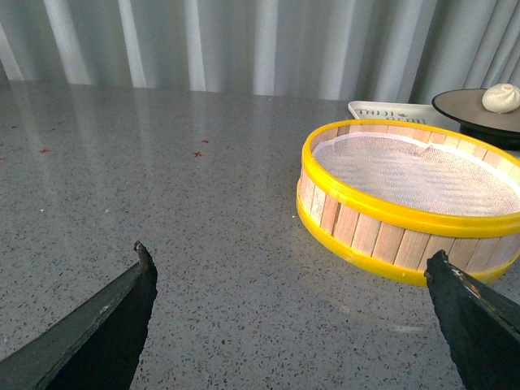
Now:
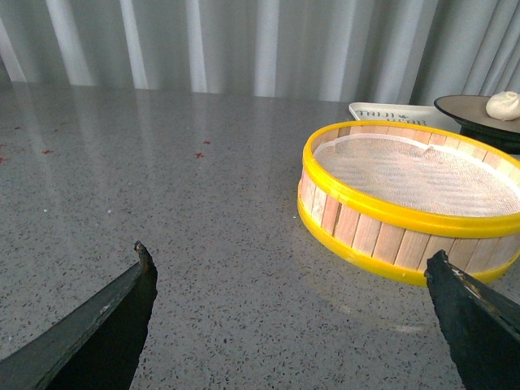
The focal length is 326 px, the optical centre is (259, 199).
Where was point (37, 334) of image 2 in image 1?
[34, 335]
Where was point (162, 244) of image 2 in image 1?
[159, 244]
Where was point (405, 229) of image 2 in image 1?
[404, 229]
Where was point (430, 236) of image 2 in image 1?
[430, 235]
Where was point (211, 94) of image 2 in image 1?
[210, 93]
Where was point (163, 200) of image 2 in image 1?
[161, 199]
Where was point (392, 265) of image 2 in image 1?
[392, 265]
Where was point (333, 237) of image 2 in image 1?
[332, 237]
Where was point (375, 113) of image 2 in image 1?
[375, 111]
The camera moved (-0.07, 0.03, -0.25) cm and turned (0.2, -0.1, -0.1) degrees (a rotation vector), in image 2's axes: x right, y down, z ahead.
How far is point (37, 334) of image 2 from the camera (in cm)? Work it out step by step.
Same point in image 1: (34, 335)
Lens distortion: small
Corrected for the turn = (34, 335) rotated by (-0.2, 0.1, 0.1) degrees = (34, 336)
Disparity in x = 34 − 37 = -3 px, too small to triangulate
Depth by eye ≈ 21.6 cm
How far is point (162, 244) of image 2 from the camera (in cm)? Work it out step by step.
Same point in image 1: (159, 244)
Lens distortion: small
Corrected for the turn = (159, 244) rotated by (-0.2, 0.1, 0.1) degrees = (159, 245)
Disparity in x = 159 − 162 = -3 px, too small to triangulate
Depth by eye ≈ 29.7 cm
